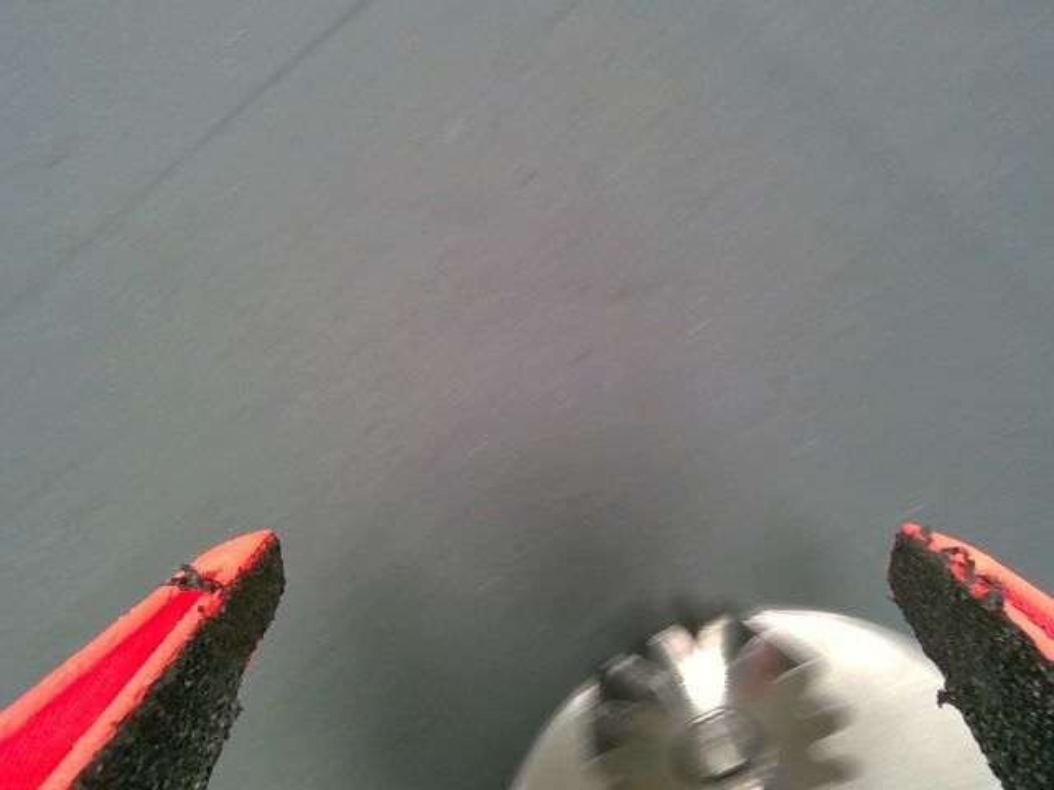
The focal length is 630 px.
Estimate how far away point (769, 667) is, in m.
0.124
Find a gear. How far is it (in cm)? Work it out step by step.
Location: (715, 711)
Edges: (600, 703), (819, 703)
Size in pixels = 819 - 600 = 219 px
True size ≈ 4.3 cm
Distance from the camera = focal length · true size / size in pixels = 630 · 4.3 / 219 = 12.4 cm
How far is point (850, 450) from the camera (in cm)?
16.6
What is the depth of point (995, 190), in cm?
17.5
